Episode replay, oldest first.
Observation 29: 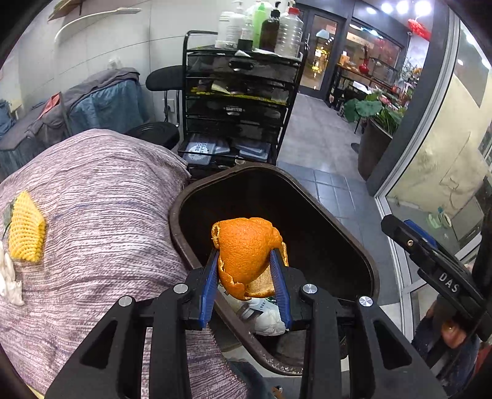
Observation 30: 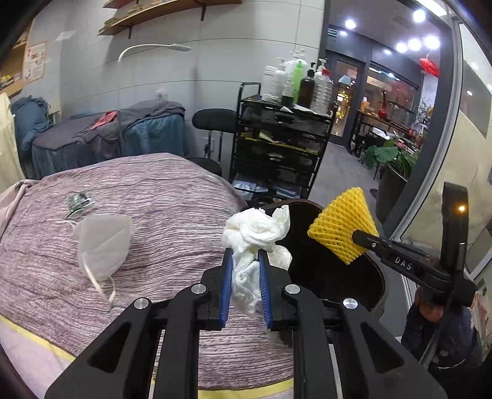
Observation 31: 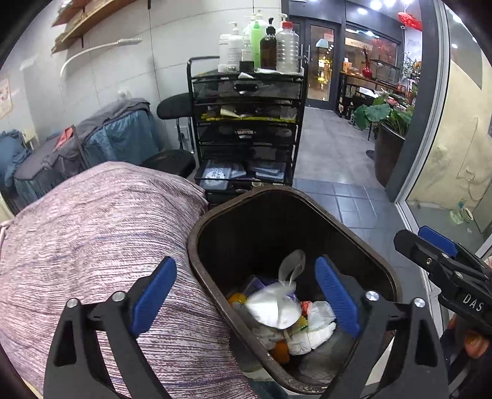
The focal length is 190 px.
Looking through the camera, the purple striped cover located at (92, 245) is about 16.6cm away.
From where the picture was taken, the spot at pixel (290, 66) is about 43.3cm away.
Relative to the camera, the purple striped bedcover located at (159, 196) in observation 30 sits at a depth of 28.7cm.
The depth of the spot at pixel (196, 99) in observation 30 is 109.2cm.
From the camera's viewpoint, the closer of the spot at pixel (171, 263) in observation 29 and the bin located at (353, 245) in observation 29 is the spot at pixel (171, 263) in observation 29.
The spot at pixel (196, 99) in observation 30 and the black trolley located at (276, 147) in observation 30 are 78.1cm apart.
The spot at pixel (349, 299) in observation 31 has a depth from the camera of 6.5cm.
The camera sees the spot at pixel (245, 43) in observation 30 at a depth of 80.7cm.
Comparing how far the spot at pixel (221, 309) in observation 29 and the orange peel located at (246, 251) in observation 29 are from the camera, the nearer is the orange peel located at (246, 251) in observation 29.
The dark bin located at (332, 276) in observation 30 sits 41.3cm from the camera.
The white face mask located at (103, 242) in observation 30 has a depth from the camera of 18.0cm.
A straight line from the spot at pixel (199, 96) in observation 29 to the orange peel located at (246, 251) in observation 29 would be 57.7cm long.
